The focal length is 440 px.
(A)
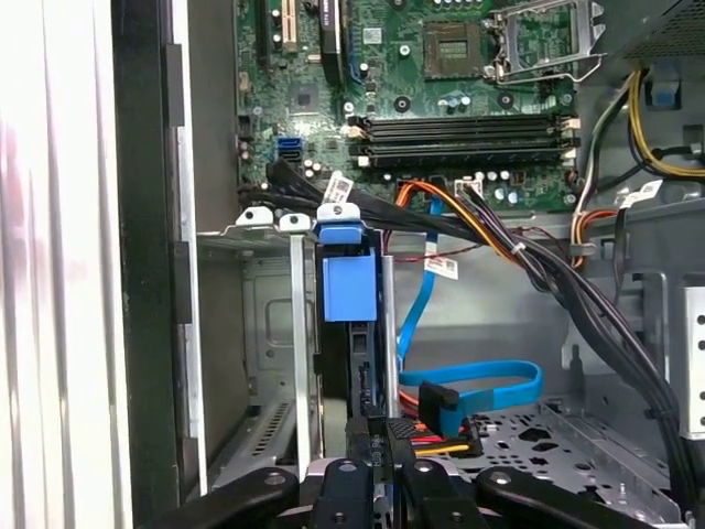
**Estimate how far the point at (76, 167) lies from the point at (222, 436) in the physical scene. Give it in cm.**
roughly 24.6 centimetres

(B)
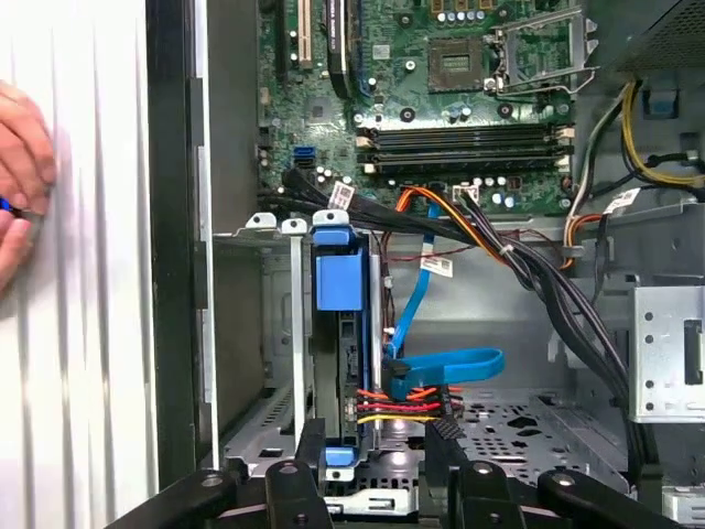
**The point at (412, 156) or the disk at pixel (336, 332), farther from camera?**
Farther: the point at (412, 156)

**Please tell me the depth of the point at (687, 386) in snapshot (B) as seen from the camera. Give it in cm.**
19.1 centimetres or so.

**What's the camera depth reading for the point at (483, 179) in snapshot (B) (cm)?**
Roughly 33.6 centimetres from the viewpoint.

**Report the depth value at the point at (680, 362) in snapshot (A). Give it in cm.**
Approximately 17.6 centimetres.

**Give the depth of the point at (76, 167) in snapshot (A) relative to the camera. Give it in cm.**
34.2 centimetres or so.

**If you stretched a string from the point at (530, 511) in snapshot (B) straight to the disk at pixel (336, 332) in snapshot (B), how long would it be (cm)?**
Looks like 12.5 centimetres.

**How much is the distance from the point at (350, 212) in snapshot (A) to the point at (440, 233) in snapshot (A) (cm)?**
I get 11.1 centimetres.

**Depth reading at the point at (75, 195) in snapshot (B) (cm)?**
Roughly 39.3 centimetres.

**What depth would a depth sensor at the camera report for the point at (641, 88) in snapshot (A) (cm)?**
Looks like 32.3 centimetres.

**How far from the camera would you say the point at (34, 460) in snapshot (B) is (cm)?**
That's 40.1 centimetres.

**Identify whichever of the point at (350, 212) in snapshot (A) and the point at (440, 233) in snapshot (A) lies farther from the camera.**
The point at (440, 233) in snapshot (A) is the farther one.

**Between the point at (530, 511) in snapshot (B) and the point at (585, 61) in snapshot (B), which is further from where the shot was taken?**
The point at (585, 61) in snapshot (B) sits farther back.

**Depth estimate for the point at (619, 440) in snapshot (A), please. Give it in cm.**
Looks like 26.9 centimetres.

